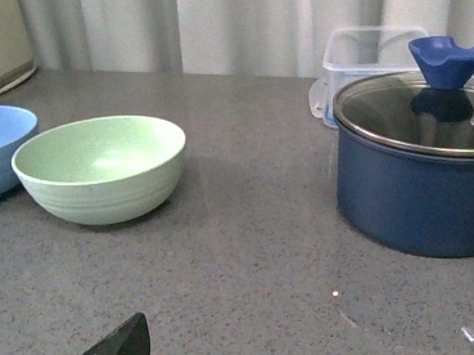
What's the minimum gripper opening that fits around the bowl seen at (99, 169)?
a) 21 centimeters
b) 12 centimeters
b
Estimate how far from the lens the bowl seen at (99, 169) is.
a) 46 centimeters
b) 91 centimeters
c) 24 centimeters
a
